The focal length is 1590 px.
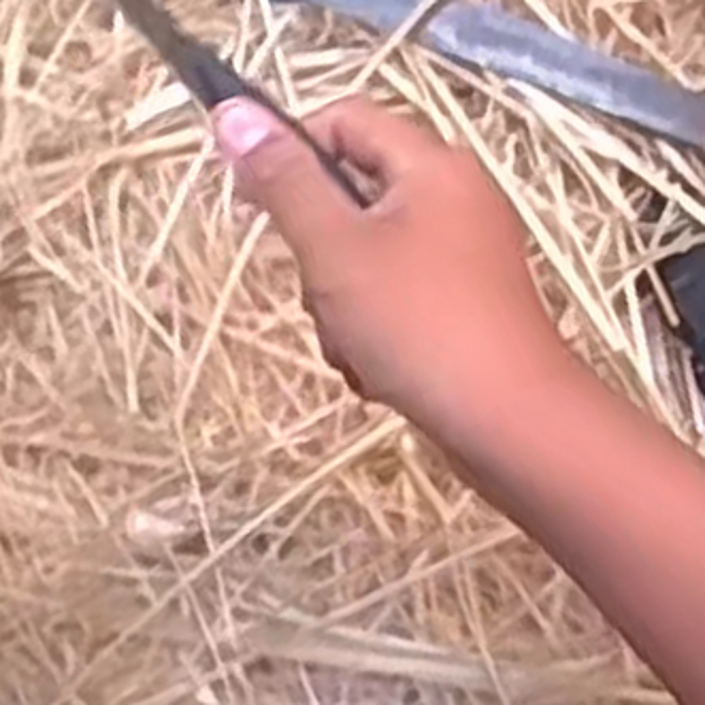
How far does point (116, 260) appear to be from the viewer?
0.848m

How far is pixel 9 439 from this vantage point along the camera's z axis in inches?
34.05

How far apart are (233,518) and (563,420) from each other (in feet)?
1.191

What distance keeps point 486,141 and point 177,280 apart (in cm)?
17.7

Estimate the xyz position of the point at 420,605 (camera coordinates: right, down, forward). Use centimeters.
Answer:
(3.3, 12.0, 77.5)

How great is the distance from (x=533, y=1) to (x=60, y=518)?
1.207 feet

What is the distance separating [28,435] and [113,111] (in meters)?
0.177

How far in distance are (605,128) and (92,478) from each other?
0.322 meters

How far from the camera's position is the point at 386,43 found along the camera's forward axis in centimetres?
83.1

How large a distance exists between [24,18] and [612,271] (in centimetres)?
33.9

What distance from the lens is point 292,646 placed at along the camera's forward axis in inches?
29.69

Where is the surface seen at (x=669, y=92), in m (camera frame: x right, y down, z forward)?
(0.169, -0.138, 0.830)

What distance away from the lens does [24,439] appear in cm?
86.3

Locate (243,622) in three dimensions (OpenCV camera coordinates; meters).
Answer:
(-0.050, 0.125, 0.766)

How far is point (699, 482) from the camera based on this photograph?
0.435m

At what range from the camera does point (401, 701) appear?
76.0cm

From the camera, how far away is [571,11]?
874mm

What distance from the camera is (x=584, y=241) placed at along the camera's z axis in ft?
2.697
